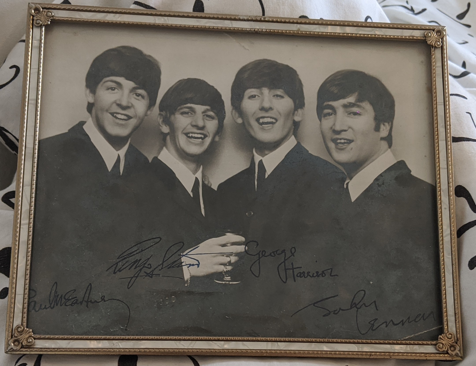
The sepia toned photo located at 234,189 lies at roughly 0.394 metres from the camera.
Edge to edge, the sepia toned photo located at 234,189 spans 0.252 metres.
